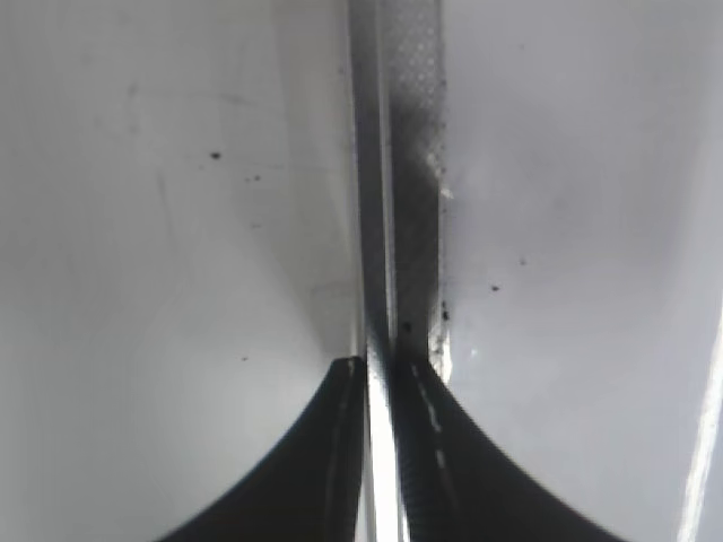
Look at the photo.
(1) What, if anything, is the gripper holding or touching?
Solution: The dark fingers meet at the narrow metallic strip and appear to be touching or gripping it, although the blur makes a firm hold difficult to confirm.
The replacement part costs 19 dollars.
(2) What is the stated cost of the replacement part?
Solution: The stated cost of the replacement part is 19 dollars.
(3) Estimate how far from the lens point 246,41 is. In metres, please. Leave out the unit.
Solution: 0.103
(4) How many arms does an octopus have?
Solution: An octopus has eight arms.
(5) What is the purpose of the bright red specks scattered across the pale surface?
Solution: The specks scattered across the pale surface are dark rather than bright red, and their purpose is not evident.
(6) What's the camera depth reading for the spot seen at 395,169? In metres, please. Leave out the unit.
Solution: 0.110
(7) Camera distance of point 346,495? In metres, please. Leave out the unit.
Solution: 0.085
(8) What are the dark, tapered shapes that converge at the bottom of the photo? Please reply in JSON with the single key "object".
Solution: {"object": "gripper fingers"}
